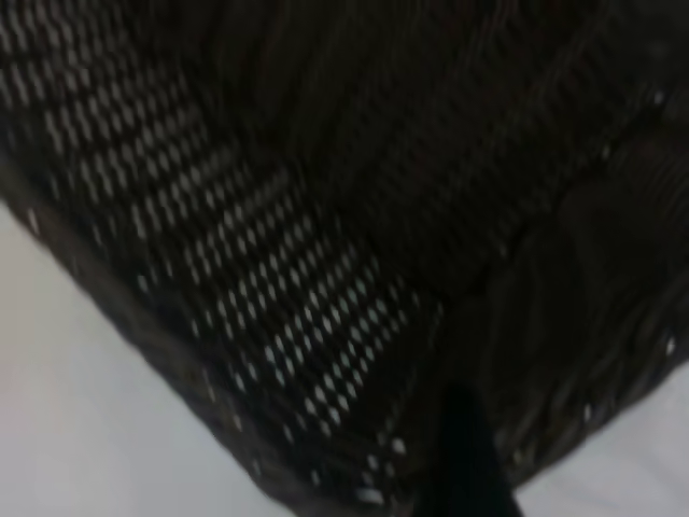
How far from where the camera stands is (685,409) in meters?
0.232

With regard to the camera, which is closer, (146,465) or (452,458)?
(452,458)

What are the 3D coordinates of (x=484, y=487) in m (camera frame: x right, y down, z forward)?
(0.020, 0.030, 0.089)

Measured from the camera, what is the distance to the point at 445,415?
0.111 metres

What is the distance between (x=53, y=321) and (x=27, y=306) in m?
0.020

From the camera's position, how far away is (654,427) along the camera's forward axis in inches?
9.39

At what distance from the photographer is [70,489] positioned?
1.294ft

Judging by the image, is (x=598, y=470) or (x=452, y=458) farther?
(x=598, y=470)

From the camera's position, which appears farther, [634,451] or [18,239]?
[18,239]

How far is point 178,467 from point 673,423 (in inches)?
9.43

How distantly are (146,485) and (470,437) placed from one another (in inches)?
11.99

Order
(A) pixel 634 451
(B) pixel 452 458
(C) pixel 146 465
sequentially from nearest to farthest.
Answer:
(B) pixel 452 458 → (A) pixel 634 451 → (C) pixel 146 465

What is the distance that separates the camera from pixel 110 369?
0.356 metres

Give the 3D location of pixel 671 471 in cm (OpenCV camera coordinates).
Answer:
(12.0, 7.5, 23.9)

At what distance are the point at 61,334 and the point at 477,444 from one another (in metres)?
0.317

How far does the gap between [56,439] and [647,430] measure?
0.319 meters

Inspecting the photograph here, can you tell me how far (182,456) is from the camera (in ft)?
1.137

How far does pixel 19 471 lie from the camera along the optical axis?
0.414 meters

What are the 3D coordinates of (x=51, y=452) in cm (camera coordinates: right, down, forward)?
(-17.2, 11.3, 39.5)

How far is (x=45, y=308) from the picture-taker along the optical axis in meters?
0.367

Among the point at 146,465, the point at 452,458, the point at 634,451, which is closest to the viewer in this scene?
the point at 452,458

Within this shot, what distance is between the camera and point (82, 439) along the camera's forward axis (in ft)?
1.245

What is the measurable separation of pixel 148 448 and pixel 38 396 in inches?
3.25
